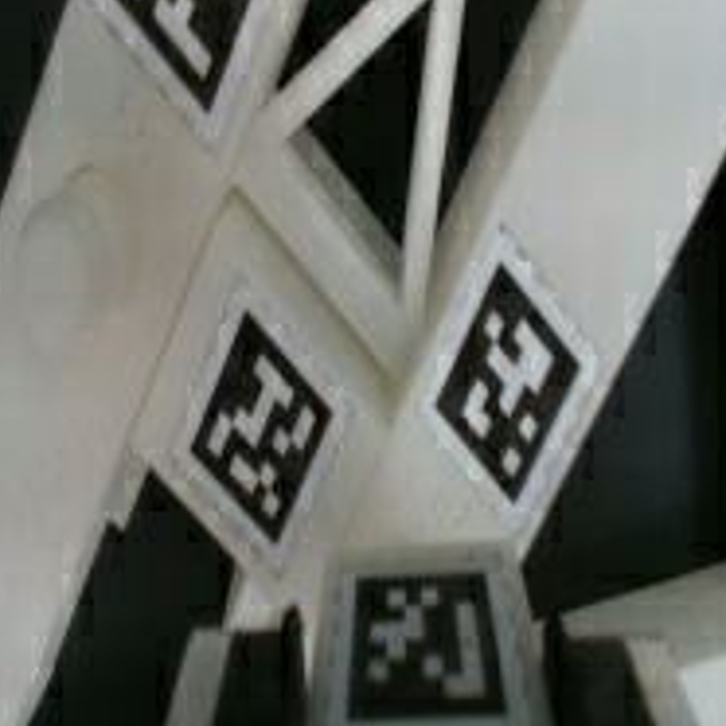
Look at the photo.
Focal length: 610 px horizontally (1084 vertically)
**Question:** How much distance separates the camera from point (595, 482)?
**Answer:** About 226 millimetres.

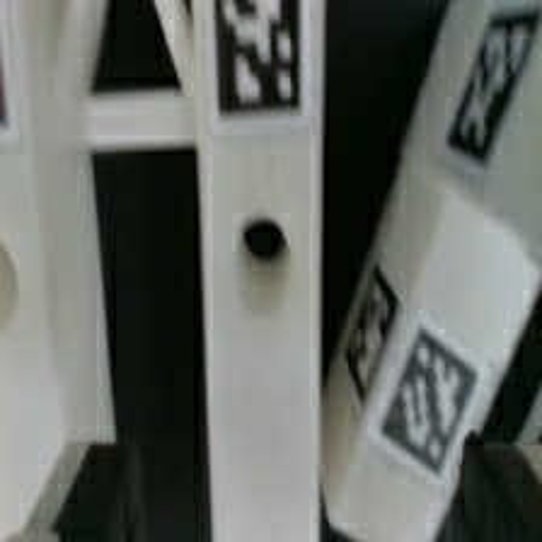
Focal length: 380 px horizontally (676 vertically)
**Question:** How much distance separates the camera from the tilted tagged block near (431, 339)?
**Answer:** About 101 millimetres.

